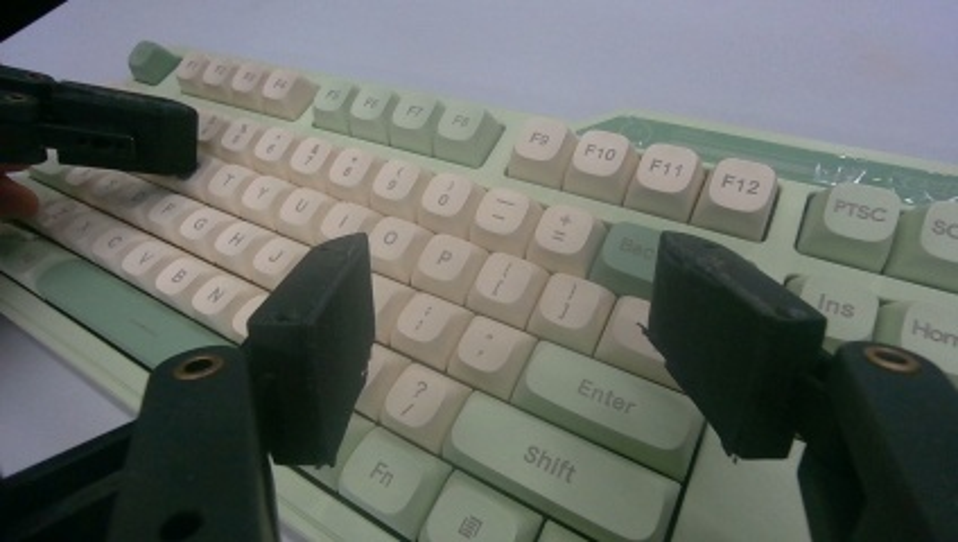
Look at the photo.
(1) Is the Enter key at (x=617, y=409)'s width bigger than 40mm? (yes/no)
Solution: no
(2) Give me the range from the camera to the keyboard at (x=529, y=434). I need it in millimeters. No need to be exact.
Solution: 109
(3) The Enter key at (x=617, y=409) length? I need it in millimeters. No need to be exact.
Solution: 39
